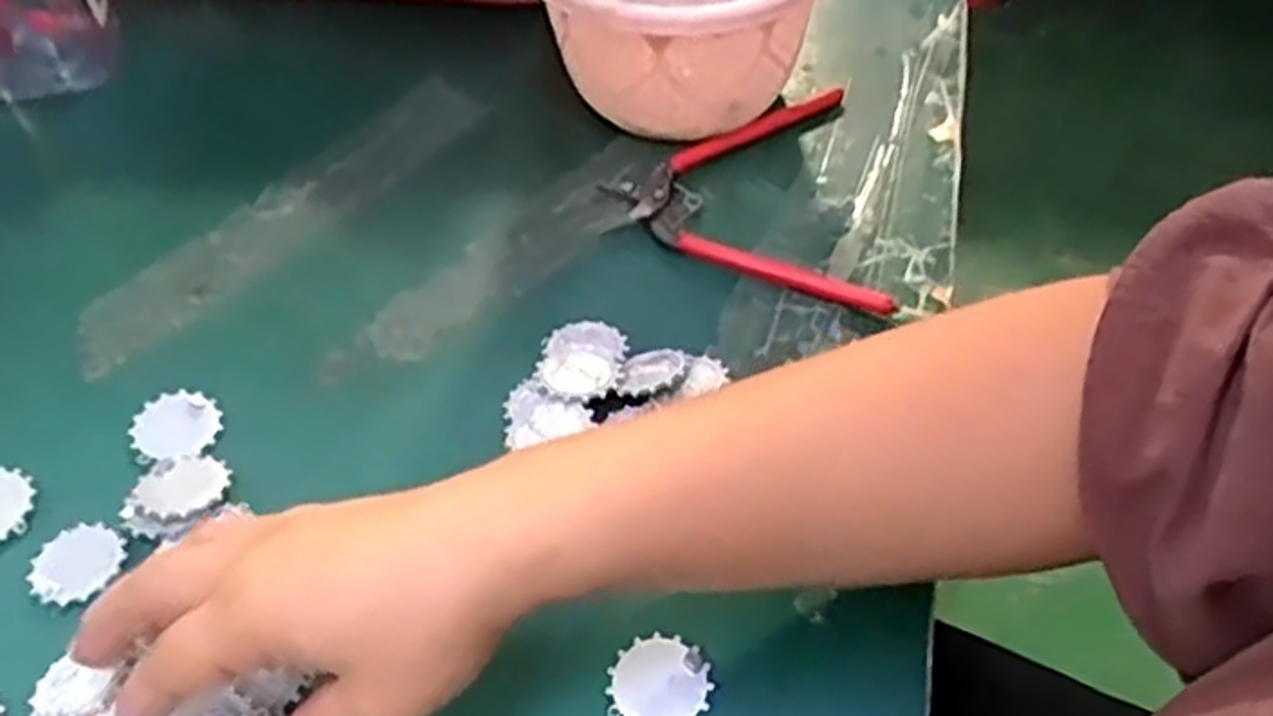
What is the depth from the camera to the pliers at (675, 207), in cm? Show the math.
Edges: (602, 187), (900, 309)
Physical size across the view ≈ 15.0 cm
Size in pixels = √((900 − 602)² + (309 − 187)²) = 322 px
Focal length ≈ 1070 px
Depth = focal length × physical size ÷ size in pixels = 1070 × 15.0 ÷ 322 = 49.8 cm
